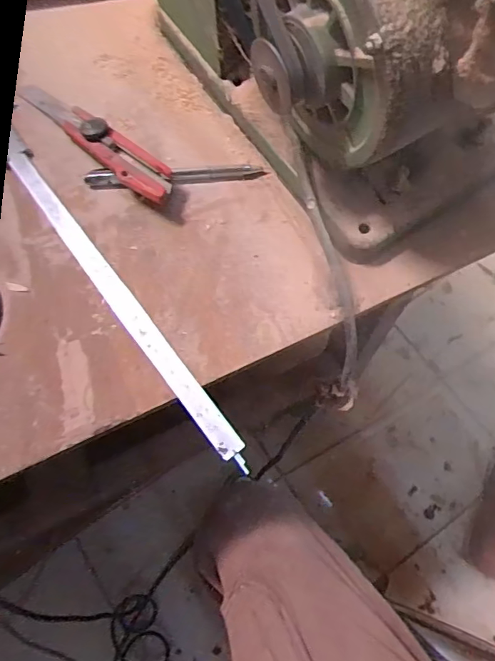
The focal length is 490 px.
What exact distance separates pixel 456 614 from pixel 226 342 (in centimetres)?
89.3

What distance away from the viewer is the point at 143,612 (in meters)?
0.902

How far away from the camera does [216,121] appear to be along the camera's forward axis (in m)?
0.421

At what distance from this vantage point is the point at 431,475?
100.7 centimetres

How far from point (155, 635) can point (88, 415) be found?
0.735 meters

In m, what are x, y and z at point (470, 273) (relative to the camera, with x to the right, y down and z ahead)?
(0.515, -0.133, 1.142)

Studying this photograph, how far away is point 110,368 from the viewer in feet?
1.124

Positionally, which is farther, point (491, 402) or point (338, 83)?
point (491, 402)

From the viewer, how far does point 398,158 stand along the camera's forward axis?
0.358m

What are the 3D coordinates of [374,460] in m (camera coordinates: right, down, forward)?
(0.258, 0.265, 1.006)

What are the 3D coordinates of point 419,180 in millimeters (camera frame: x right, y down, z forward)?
(127, -111, 365)

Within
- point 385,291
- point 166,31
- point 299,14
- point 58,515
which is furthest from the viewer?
point 58,515

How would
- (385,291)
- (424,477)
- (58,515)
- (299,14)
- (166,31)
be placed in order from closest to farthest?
(299,14)
(385,291)
(166,31)
(58,515)
(424,477)

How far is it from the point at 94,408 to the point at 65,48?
1.119 ft

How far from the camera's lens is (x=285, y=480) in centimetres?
99.7

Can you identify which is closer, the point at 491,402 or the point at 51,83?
the point at 51,83

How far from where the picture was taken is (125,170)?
0.375 m

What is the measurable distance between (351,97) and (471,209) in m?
0.150

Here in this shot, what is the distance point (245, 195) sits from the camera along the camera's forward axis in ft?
1.288

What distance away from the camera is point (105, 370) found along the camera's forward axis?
0.341m

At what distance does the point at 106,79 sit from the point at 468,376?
93.5cm

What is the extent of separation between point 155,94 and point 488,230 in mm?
300
